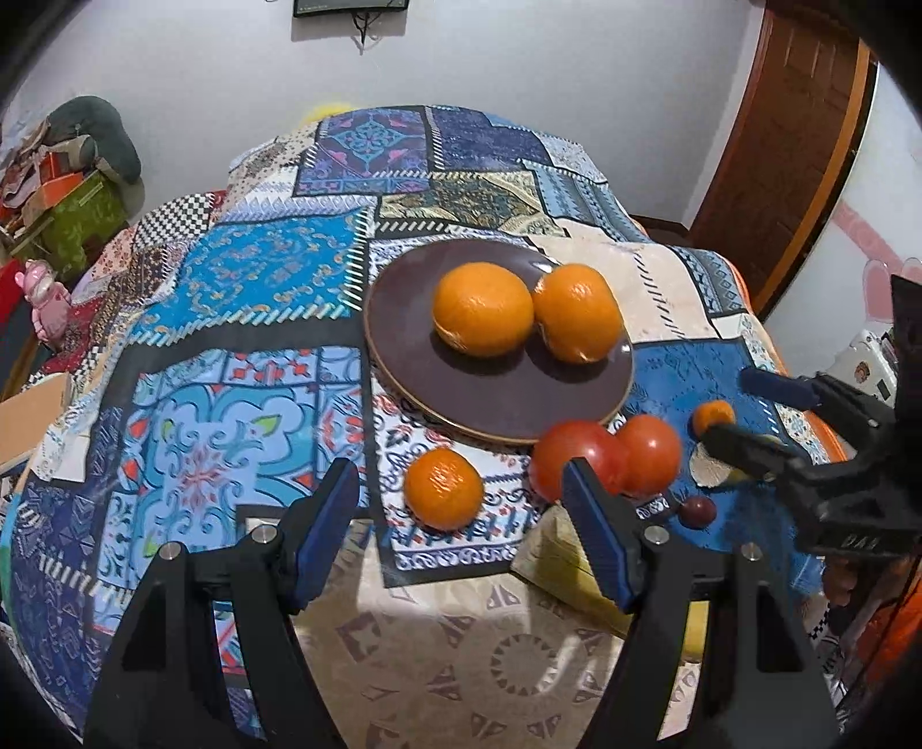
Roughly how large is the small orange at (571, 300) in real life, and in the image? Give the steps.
True size ≈ 6.4 cm
Opposite edges: (558, 267), (596, 361)
Size in pixels = √((596 − 558)² + (361 − 267)²) = 101 px
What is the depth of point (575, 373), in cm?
23.9
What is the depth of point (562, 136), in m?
1.342
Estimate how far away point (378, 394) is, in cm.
20.5
